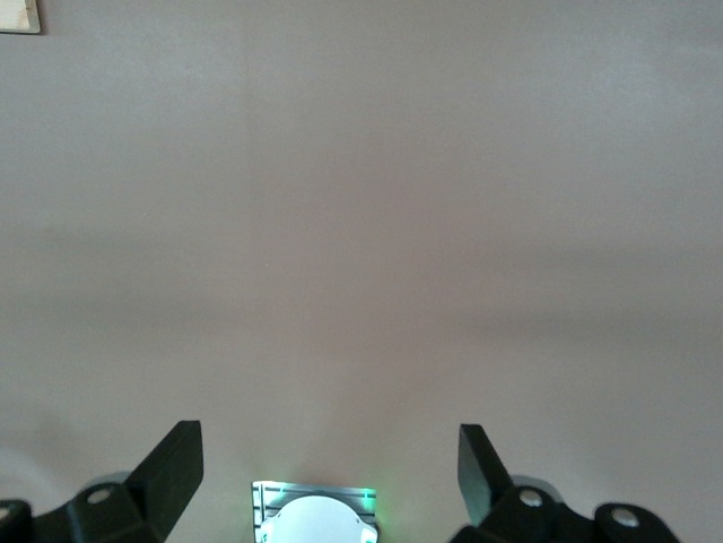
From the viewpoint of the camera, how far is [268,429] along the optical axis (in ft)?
2.148

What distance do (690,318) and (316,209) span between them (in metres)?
0.509

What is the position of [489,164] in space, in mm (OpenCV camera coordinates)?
(150, -130, 523)

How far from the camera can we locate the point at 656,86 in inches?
19.20

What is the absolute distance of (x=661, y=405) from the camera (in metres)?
0.611

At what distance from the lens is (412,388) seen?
2.038 feet

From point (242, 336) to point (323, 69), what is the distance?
36.1cm

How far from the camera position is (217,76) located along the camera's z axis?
506 millimetres

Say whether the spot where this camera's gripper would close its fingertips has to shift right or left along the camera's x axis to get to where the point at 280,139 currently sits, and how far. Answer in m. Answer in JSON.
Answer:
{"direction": "left", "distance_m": 0.090}

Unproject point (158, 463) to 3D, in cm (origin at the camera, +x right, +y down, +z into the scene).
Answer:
(-5.7, 5.3, 12.1)

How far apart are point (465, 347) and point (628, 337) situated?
0.217m

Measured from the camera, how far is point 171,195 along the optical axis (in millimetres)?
552

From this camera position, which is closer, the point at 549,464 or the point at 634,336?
the point at 634,336

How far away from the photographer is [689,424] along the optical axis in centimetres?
61.9

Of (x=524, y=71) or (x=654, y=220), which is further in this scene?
(x=654, y=220)

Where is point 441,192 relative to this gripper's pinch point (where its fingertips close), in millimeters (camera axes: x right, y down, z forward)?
(105, -158, 371)

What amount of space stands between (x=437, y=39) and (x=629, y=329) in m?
0.443

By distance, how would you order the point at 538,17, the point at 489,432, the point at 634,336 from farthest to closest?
1. the point at 489,432
2. the point at 634,336
3. the point at 538,17

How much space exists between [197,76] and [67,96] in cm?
16.4

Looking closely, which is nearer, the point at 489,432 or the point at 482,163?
the point at 482,163

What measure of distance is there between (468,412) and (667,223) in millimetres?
357

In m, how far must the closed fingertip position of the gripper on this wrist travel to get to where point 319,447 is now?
0.539

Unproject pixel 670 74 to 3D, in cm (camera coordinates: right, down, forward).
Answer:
(34.1, -22.2, 48.3)

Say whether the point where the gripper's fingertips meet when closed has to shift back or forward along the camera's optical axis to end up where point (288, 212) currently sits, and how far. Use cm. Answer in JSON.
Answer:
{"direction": "forward", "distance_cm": 38.8}

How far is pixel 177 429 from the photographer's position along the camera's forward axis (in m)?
0.141

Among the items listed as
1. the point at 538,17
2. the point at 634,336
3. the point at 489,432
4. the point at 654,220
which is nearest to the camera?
the point at 538,17

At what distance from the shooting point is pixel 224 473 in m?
0.684
